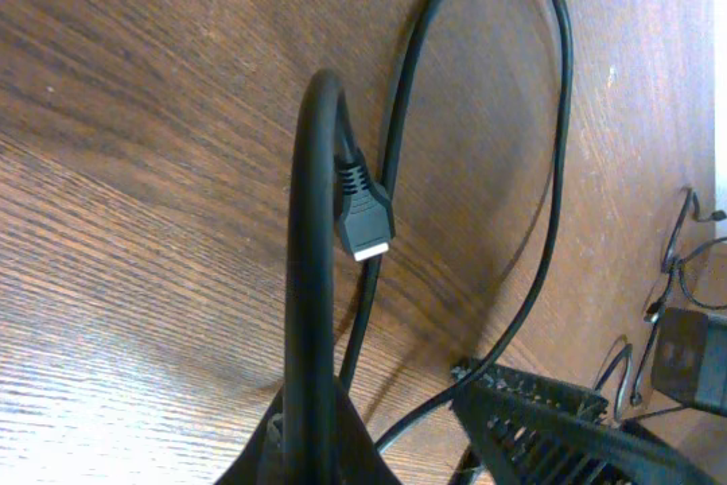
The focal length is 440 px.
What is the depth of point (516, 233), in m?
0.266
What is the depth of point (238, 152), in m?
0.134
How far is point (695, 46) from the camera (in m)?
0.413
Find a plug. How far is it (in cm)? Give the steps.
Location: (366, 222)
Edge pixels: (341, 208), (389, 200)
Span in the image = √((389 - 341)² + (208 - 200)²) = 49 px
Actual span ≈ 1.7 cm
Depth = focal length · actual span / span in the image = 440 · 1.7 / 49 = 15.3 cm
